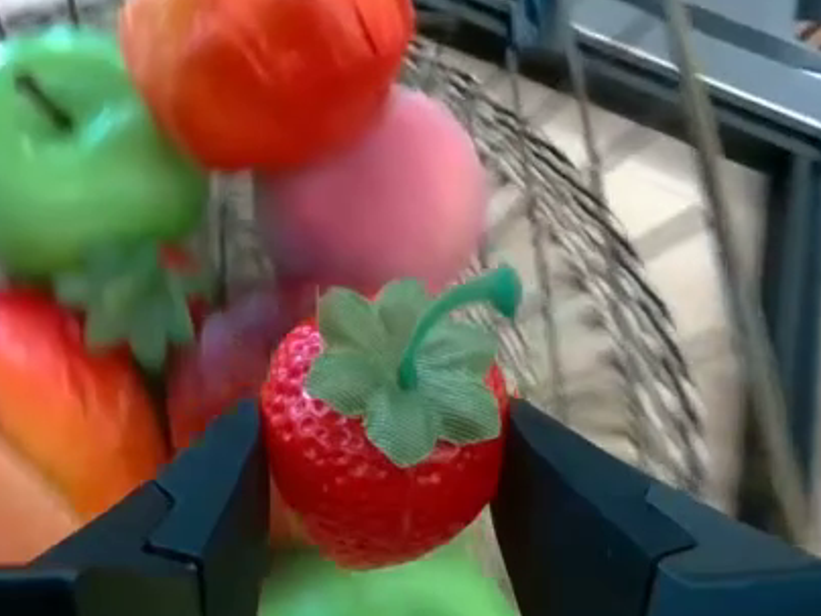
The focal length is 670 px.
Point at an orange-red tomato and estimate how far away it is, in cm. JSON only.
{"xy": [265, 41], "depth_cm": 15.0}
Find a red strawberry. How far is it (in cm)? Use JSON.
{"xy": [376, 448], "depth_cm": 9.0}
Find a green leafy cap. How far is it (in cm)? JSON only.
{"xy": [409, 366], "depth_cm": 9.2}
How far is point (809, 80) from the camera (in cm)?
144.2
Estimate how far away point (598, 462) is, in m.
0.08
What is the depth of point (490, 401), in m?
0.09
